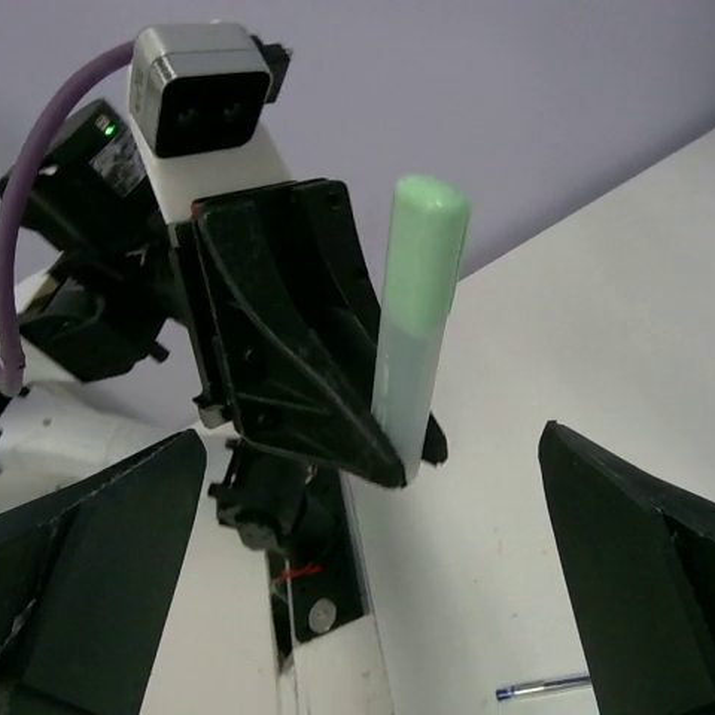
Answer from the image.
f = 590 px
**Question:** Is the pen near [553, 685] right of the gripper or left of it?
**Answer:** Right.

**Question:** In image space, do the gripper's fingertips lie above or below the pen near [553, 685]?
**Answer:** Above.

